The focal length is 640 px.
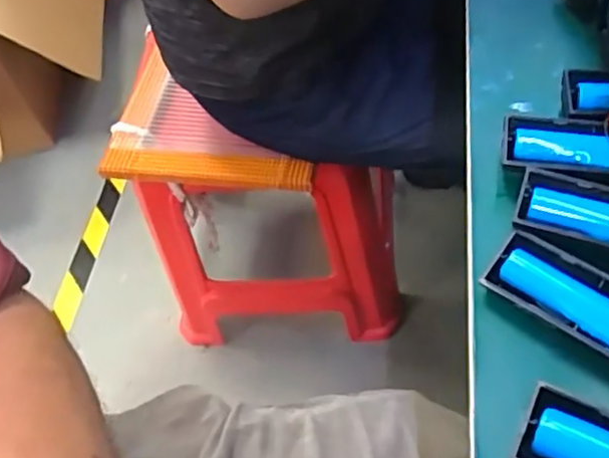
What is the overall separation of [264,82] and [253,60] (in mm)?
24

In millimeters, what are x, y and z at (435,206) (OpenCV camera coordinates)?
(242, -42, 1155)

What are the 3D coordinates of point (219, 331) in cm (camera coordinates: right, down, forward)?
(-13.2, 16.1, 107.2)

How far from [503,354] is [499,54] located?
20.5 cm

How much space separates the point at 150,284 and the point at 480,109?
0.925 m

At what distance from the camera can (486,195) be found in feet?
1.183

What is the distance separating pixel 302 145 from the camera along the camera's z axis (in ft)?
2.178

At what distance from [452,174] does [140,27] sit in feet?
2.425

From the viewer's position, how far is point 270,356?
107.8cm

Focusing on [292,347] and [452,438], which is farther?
[292,347]

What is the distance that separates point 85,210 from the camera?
139.3 centimetres

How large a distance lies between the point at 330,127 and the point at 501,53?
0.248 metres

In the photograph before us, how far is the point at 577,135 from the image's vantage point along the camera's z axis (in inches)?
13.39

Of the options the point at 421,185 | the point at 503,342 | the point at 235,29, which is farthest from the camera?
the point at 421,185

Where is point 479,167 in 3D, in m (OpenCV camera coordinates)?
(0.104, -0.036, 0.369)

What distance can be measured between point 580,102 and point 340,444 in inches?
11.47

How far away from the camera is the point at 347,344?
1.042m

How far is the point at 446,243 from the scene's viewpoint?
1.140 metres

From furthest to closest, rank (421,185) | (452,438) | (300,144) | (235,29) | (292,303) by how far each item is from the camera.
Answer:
(421,185), (292,303), (300,144), (235,29), (452,438)

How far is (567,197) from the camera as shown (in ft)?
1.061

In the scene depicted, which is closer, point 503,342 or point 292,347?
point 503,342

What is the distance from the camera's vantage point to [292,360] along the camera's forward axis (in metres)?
1.071

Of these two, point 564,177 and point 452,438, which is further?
point 452,438
